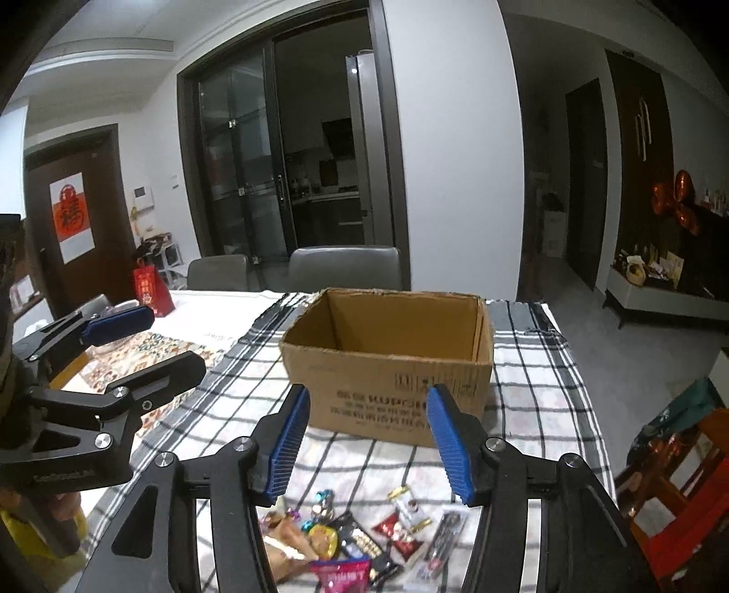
How much more remote from the camera is the spot at (474, 273) than the spot at (140, 348) (cm)? No need to be exact. Don't use digits.

seventy-nine centimetres

what depth is the spot at (459, 199) at
[cm] No need to be exact. Don't use digits.

one hundred twenty-four centimetres

How far from the camera would you say the spot at (558, 474) is (cm)? No need to be exact. Don't use digits.

six centimetres

Tell me the distance from the viewpoint to the spot at (248, 128). [cm] No need to be exact. Don't use digits.

one hundred forty centimetres

Depth of the spot at (535, 449) from the viewer (cm)? No need to be exact. Don't use digits.

twenty-nine centimetres

Report the depth value at the spot at (528, 370). [cm] No need to be exact. Don't use digits.

forty-three centimetres

